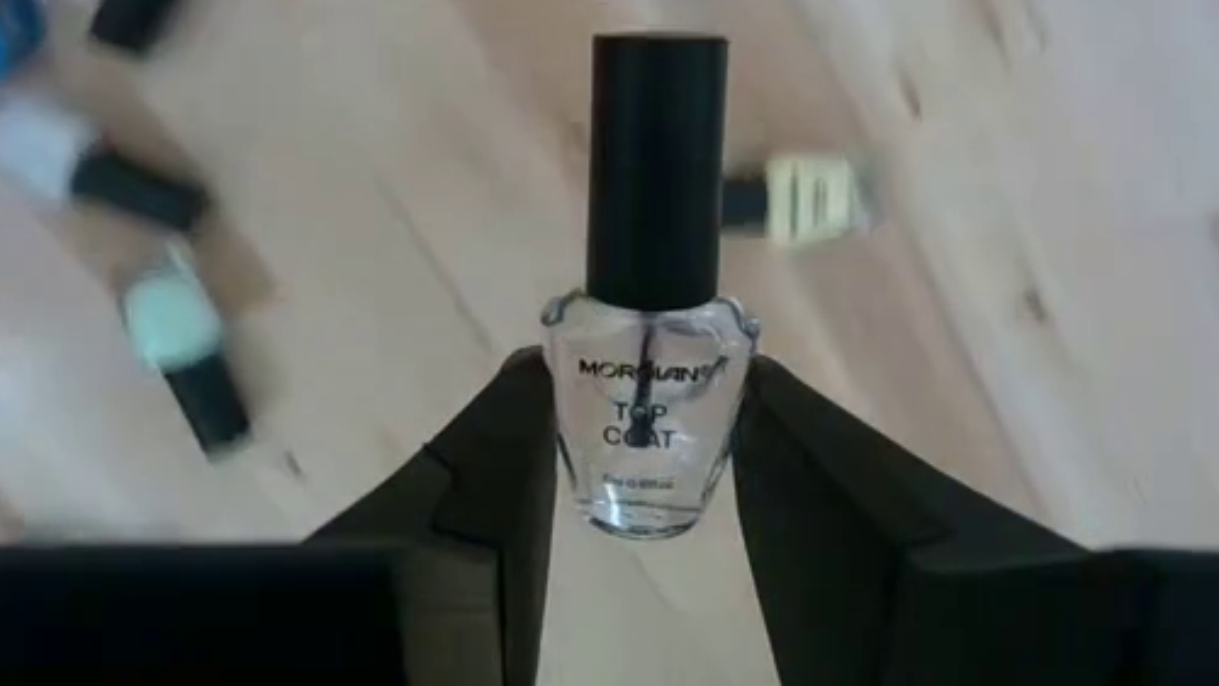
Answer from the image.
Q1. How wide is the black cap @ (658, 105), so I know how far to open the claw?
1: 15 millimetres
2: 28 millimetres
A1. 1: 15 millimetres

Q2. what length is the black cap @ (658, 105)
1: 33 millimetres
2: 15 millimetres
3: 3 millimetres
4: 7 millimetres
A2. 1: 33 millimetres

